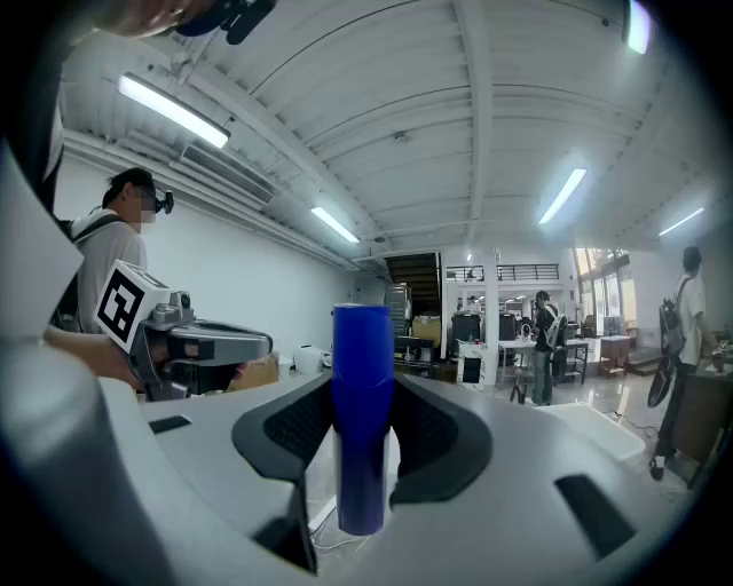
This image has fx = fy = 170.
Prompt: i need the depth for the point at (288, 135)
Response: Approximately 125.9 centimetres.

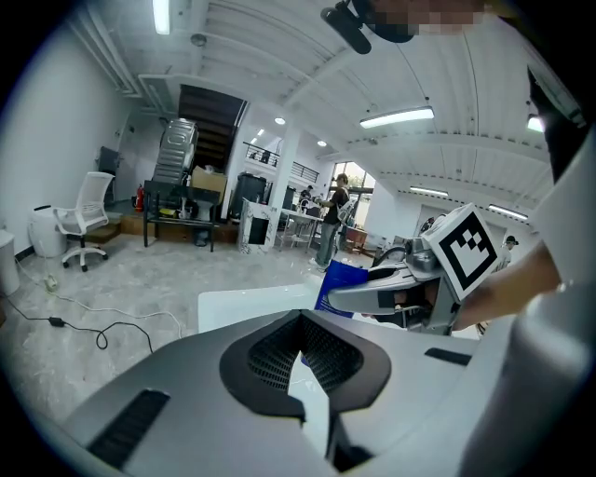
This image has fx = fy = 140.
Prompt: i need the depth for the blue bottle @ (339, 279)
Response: Approximately 17.2 centimetres.

